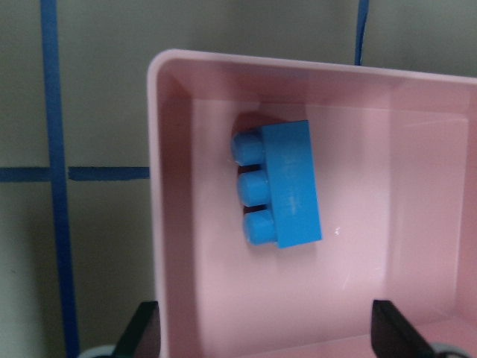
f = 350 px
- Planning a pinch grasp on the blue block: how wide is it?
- about 0.059 metres
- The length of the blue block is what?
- about 0.092 metres
